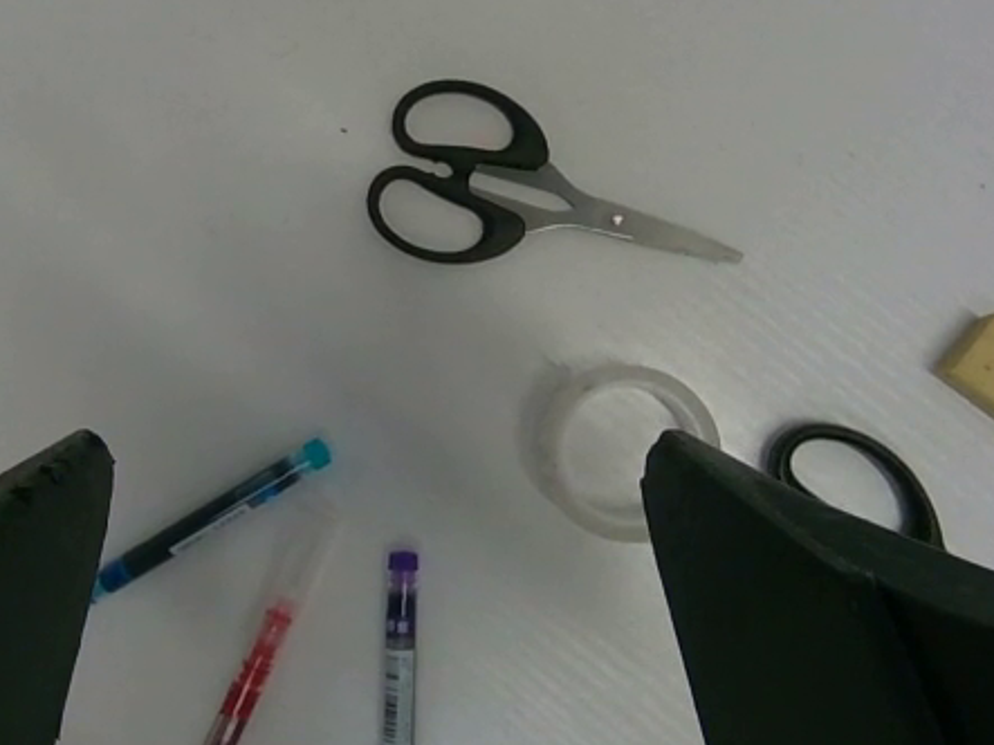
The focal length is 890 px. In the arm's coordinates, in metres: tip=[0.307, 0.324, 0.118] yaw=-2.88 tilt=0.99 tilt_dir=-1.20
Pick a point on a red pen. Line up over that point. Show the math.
Red pen: at (250, 687)
Spot straight below the gripper: (451, 448)
Offset right in the image: about -0.063 m
Offset up in the image: about -0.073 m
Image right, in the arm's axes = (cos(yaw), sin(yaw)) = (cos(-2.88), sin(-2.88)) = (-0.966, -0.259)
Image up, in the arm's axes = (-sin(yaw), cos(yaw)) = (0.259, -0.966)
Move = offset right * image right + offset up * image up = -0.063 * (-0.966, -0.259) + (-0.073) * (0.259, -0.966) = (0.042, 0.087) m
Goal = tip + move = (0.307, 0.324) + (0.042, 0.087) = (0.349, 0.411) m
Distance to move = sqrt(0.042^2 + 0.087^2) = 0.097 m
Lined up already (within 0.02 m)? 0.097 >= 0.02, so no
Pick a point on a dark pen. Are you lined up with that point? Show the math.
Dark pen: at (398, 692)
Spot straight below the gripper: (451, 448)
Offset right in the image: about -0.017 m
Offset up in the image: about -0.073 m
Image right, in the arm's axes = (cos(yaw), sin(yaw)) = (cos(-2.88), sin(-2.88)) = (-0.966, -0.259)
Image up, in the arm's axes = (-sin(yaw), cos(yaw)) = (0.259, -0.966)
Move = offset right * image right + offset up * image up = -0.017 * (-0.966, -0.259) + (-0.073) * (0.259, -0.966) = (-0.002, 0.075) m
Goal = tip + move = (0.307, 0.324) + (-0.002, 0.075) = (0.305, 0.399) m
Distance to move = sqrt((-0.002)^2 + 0.075^2) = 0.075 m
Lined up (within 0.02 m)? 0.075 >= 0.02, so no
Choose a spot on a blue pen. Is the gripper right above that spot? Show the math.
Blue pen: at (209, 519)
Spot straight below the gripper: (451, 448)
Offset right in the image: about -0.076 m
Offset up in the image: about -0.022 m
Image right, in the arm's axes = (cos(yaw), sin(yaw)) = (cos(-2.88), sin(-2.88)) = (-0.966, -0.259)
Image up, in the arm's axes = (-sin(yaw), cos(yaw)) = (0.259, -0.966)
Move = offset right * image right + offset up * image up = -0.076 * (-0.966, -0.259) + (-0.022) * (0.259, -0.966) = (0.068, 0.041) m
Goal = tip + move = (0.307, 0.324) + (0.068, 0.041) = (0.375, 0.365) m
Distance to move = sqrt(0.068^2 + 0.041^2) = 0.079 m
Lined up (within 0.02 m)? 0.079 >= 0.02, so no
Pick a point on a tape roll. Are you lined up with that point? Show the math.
Tape roll: at (620, 449)
Spot straight below the gripper: (451, 448)
Offset right in the image: about 0.051 m
Offset up in the image: about -0.001 m
Image right, in the arm's axes = (cos(yaw), sin(yaw)) = (cos(-2.88), sin(-2.88)) = (-0.966, -0.259)
Image up, in the arm's axes = (-sin(yaw), cos(yaw)) = (0.259, -0.966)
Move = offset right * image right + offset up * image up = 0.051 * (-0.966, -0.259) + (-0.001) * (0.259, -0.966) = (-0.050, -0.012) m
Goal = tip + move = (0.307, 0.324) + (-0.050, -0.012) = (0.257, 0.312) m
Distance to move = sqrt((-0.050)^2 + (-0.012)^2) = 0.051 m
Lined up (within 0.02 m)? 0.051 >= 0.02, so no
